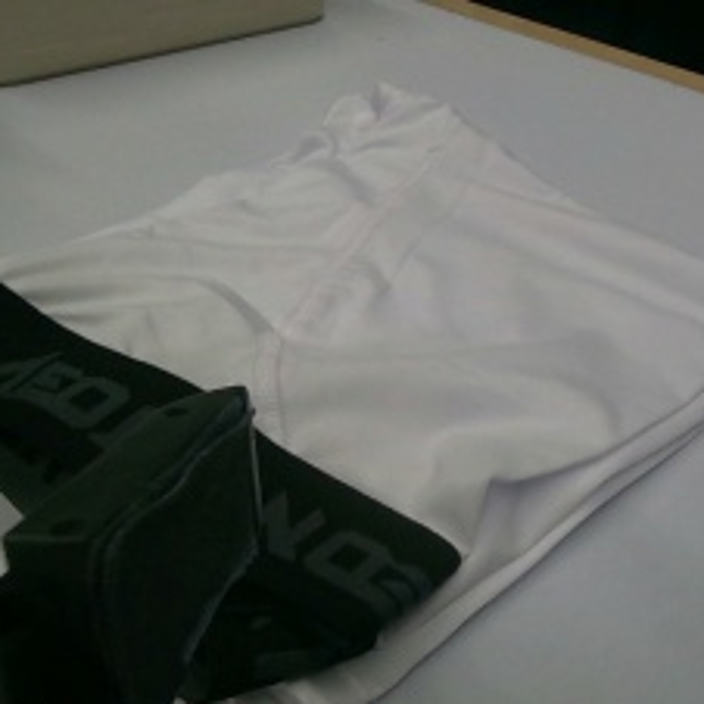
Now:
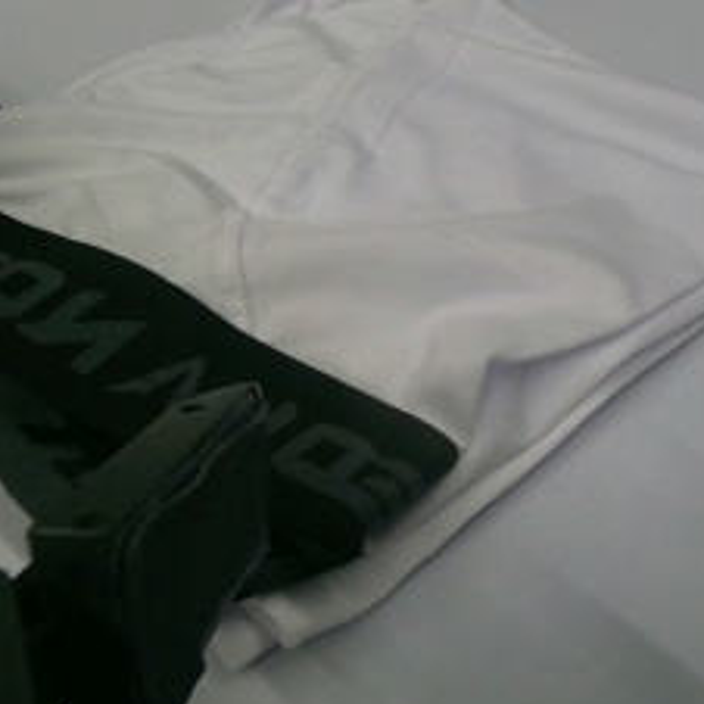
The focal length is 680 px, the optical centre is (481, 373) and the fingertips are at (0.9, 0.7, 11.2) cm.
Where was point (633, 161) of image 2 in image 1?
[616, 300]
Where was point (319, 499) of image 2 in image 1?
[343, 597]
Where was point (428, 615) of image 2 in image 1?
[431, 703]
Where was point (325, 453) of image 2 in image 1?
[349, 557]
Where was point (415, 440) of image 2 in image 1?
[424, 547]
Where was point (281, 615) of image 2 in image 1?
[306, 698]
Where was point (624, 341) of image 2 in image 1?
[605, 463]
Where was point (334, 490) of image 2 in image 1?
[358, 590]
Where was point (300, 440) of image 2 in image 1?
[328, 545]
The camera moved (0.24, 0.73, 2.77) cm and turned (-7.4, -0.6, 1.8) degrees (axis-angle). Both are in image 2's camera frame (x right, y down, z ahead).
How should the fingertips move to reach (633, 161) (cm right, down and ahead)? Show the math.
Same point in image 1: (616, 300)
Lens distortion: small
Corrected for the turn = (616, 300) rotated by (7.4, 0.6, -1.8) degrees = (623, 205)
Parallax in y = 205 − 161 = 44 px
Pixels from centre = 205 − 373 = -168 px
Depth = (focal length × move down − pixels from centre × move ahead) ÷ parallax = (680 × 0.73 − (-168) × 2.77) ÷ 44 = (496.4 − (-465.36)) ÷ 44 = 961.76 ÷ 44 = 21.9 cm
Right of the camera = (x − centre x) × depth ÷ focal length = (633 − 481) × 21.9 ÷ 680 = 4.9 cm
Down from the camera = (y − centre y) × depth ÷ focal length = (161 − 373) × 21.9 ÷ 680 = -6.8 cm
Offset = (right, down, depth) − fingertips = (4.9, -6.8, 21.9) − (0.9, 0.7, 11.2) = (4.0, -7.5, 10.7) cm
Would closing now pinch that exact spot? no
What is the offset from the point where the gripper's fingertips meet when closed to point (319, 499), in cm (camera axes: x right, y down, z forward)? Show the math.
Same point in image 1: (343, 597)
Lens distortion: small
Corrected for the turn = (343, 597) rotated by (7.4, 0.6, -1.8) degrees = (360, 507)
Parallax in x = 360 − 319 = 41 px
Pixels from centre = 360 − 481 = -121 px
Depth = (focal length × move right − pixels from centre × move ahead) ÷ parallax = (680 × 0.24 − (-121) × 2.77) ÷ 41 = (163.2 − (-335.17)) ÷ 41 = 498.37 ÷ 41 = 12.2 cm
Right of the camera = (x − centre x) × depth ÷ focal length = (319 − 481) × 12.2 ÷ 680 = -2.9 cm
Down from the camera = (y − centre y) × depth ÷ focal length = (499 − 373) × 12.2 ÷ 680 = 2.3 cm
Offset = (right, down, depth) − fingertips = (-2.9, 2.3, 12.2) − (0.9, 0.7, 11.2) = (-3.8, 1.6, 1.0) cm
Would closing now pinch that exact spot? no
